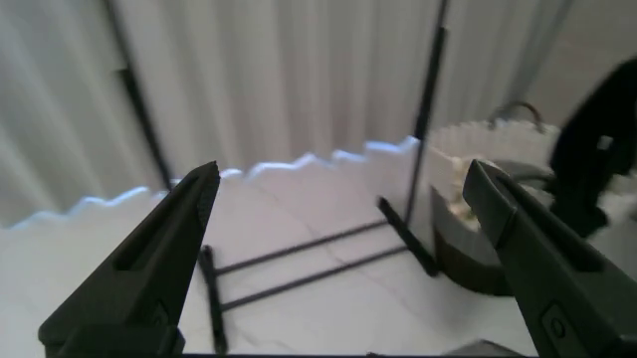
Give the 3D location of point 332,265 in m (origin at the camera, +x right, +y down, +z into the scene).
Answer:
(0.056, 0.298, 1.142)

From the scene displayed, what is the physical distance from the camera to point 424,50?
4.708ft

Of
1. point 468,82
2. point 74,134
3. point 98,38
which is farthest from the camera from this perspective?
point 468,82

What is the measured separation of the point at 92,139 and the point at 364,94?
1113 mm

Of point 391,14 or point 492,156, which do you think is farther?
point 391,14

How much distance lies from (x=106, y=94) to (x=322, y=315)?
1052 millimetres

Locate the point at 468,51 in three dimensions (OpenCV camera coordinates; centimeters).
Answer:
(71.1, -61.2, 150.4)

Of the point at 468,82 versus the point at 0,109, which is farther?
the point at 468,82

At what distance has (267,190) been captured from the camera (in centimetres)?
145.7

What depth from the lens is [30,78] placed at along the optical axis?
1032mm

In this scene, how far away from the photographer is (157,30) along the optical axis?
3.502ft

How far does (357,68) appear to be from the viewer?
1.374 meters

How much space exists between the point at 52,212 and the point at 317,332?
1.172 meters

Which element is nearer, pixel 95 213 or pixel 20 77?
pixel 20 77

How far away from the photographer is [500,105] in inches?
69.85

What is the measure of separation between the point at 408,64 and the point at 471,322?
41.85 inches

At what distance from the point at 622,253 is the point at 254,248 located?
4.392 feet

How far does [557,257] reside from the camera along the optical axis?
0.139m

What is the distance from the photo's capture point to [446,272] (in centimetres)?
108.1

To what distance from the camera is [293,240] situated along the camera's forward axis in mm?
1240

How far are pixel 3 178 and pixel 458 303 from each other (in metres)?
1.676

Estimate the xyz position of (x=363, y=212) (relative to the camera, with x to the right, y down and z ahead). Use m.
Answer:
(0.196, 0.132, 1.351)

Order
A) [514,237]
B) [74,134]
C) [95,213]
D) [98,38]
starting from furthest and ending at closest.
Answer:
[95,213], [74,134], [98,38], [514,237]
